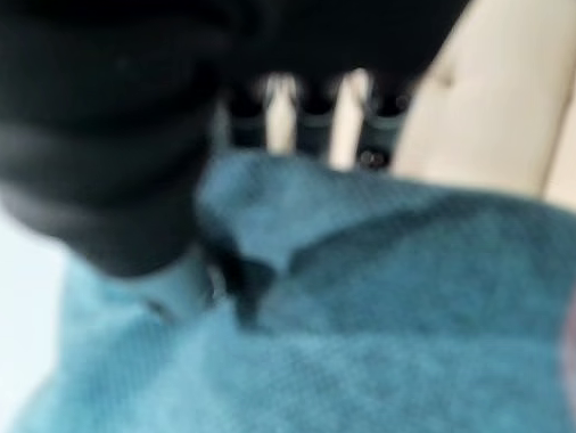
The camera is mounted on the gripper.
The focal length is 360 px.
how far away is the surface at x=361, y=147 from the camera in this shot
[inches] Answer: Around 4.6 in
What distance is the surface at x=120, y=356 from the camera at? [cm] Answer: Around 9.5 cm
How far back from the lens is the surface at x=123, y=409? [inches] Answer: Around 3.5 in
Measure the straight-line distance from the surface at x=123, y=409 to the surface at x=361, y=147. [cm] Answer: Around 10.2 cm
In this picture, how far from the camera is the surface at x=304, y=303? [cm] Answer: Around 9.0 cm
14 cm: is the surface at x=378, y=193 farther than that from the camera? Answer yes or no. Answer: No
